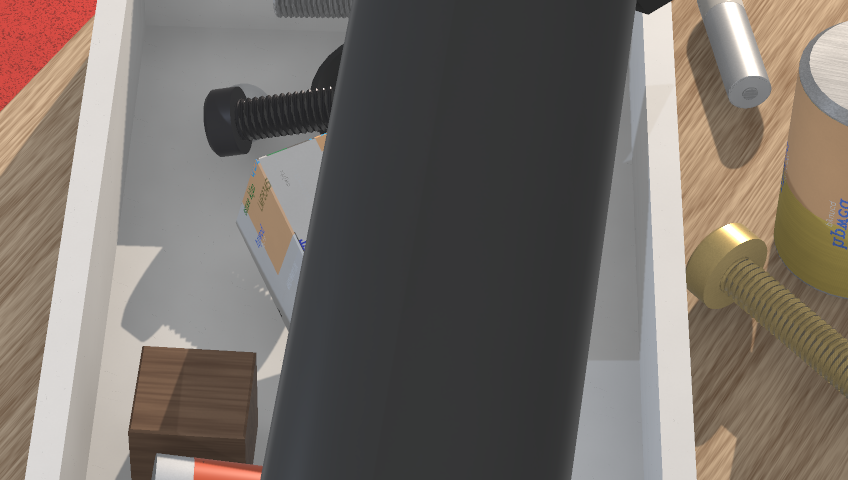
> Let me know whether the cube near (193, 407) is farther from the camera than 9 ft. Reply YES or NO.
NO.
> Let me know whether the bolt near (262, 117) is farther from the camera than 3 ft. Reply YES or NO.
YES.
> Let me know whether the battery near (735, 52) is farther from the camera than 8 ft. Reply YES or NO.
NO.
